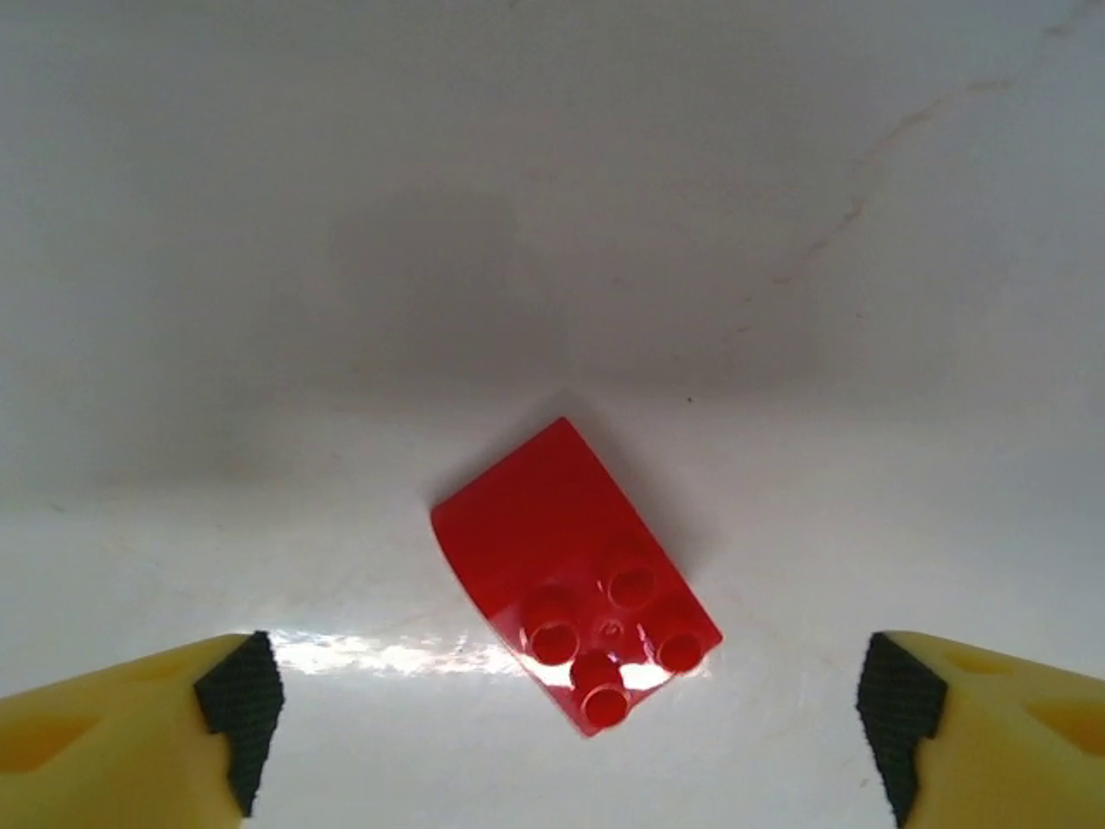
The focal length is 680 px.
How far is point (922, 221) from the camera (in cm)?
13.4
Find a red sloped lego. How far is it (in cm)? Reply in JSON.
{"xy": [546, 544], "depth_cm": 12.1}
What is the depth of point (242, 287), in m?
0.115
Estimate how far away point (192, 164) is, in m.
0.109
